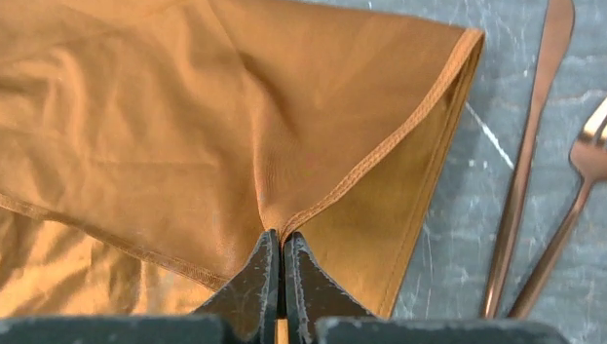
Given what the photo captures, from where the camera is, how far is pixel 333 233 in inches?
9.37

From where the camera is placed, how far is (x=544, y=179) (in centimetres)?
22.6

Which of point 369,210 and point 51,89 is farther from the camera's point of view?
point 51,89

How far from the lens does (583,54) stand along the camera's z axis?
0.788ft

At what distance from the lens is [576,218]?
0.213 metres

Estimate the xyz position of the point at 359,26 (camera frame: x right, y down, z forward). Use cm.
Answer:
(3.3, -8.7, 26.0)

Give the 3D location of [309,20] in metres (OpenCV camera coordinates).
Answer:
(0.003, -0.095, 0.270)

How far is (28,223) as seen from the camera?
0.292 m

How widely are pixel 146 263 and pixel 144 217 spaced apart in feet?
0.097

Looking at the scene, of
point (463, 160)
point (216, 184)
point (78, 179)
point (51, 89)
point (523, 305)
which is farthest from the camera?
point (51, 89)

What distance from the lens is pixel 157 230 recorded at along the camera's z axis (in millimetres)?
262

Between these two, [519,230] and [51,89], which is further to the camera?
[51,89]

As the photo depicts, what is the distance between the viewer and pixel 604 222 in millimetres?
214

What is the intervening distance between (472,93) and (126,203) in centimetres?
22.5

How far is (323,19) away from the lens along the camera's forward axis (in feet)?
0.879

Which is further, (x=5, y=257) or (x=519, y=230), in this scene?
(x=5, y=257)

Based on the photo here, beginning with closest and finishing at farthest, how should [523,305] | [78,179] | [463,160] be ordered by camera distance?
[523,305] → [463,160] → [78,179]

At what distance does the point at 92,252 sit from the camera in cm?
27.5

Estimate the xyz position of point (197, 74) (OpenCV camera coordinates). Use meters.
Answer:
(-0.072, -0.065, 0.285)

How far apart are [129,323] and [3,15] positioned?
1.378ft

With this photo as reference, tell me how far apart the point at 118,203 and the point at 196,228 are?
61 mm

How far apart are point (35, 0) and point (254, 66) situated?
215mm

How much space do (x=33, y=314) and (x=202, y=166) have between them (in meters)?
0.156
